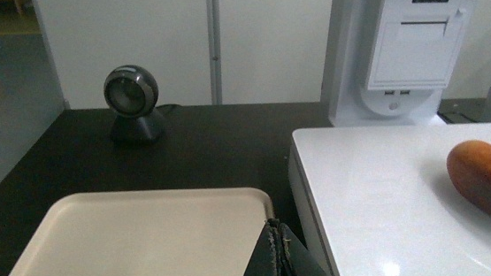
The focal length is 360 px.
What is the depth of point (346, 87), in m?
0.54
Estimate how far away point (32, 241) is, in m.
0.43
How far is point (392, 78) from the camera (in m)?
0.50
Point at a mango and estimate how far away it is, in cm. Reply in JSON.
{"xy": [487, 179], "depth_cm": 32.6}
